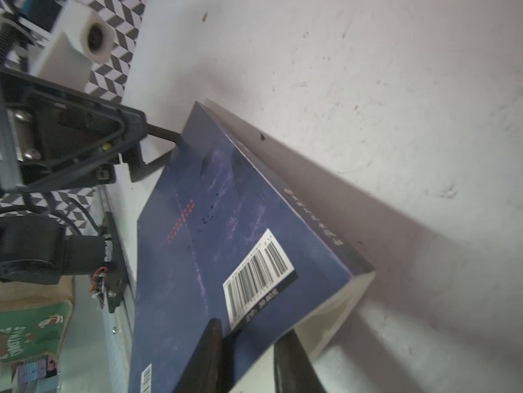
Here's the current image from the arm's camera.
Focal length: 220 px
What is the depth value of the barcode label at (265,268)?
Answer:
8.6 centimetres.
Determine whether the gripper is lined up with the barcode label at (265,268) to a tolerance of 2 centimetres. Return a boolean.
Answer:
False
